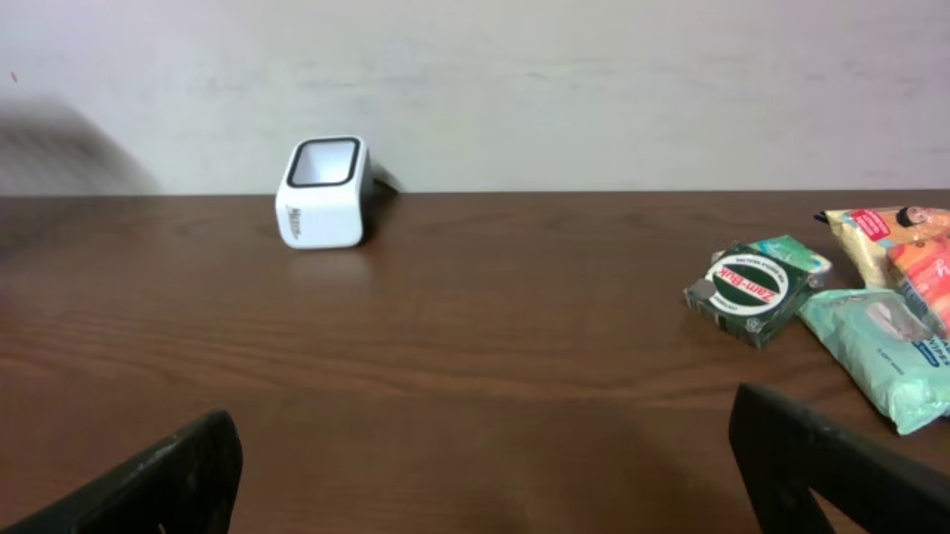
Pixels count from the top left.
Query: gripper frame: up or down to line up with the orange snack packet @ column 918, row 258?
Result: down
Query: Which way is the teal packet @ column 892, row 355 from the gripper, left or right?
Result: right
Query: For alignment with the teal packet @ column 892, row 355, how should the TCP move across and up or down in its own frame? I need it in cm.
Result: 25.4 cm right / 9.8 cm down
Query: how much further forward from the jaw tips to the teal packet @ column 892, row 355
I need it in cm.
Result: 17.0 cm
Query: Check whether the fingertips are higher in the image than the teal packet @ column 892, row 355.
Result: no
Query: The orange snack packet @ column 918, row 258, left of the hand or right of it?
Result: right
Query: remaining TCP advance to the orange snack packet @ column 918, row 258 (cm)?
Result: 23.7 cm
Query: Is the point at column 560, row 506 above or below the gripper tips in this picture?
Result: below
